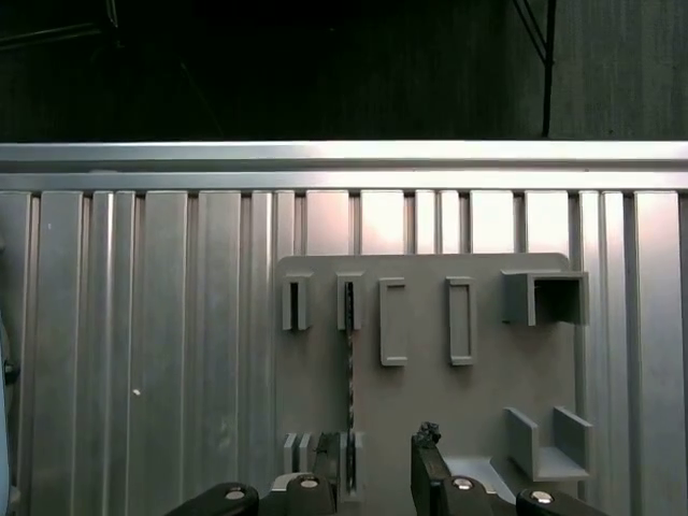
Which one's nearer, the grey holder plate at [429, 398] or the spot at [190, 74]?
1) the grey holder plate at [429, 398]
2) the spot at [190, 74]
1) the grey holder plate at [429, 398]
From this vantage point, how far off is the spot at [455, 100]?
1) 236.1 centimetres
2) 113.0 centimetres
2) 113.0 centimetres
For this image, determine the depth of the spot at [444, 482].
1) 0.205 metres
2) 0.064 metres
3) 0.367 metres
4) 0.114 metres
4) 0.114 metres
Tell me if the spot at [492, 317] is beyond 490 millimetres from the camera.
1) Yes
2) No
2) No
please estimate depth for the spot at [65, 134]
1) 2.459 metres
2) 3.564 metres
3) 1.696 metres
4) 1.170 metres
4) 1.170 metres
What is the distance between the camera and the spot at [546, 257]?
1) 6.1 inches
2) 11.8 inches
2) 11.8 inches
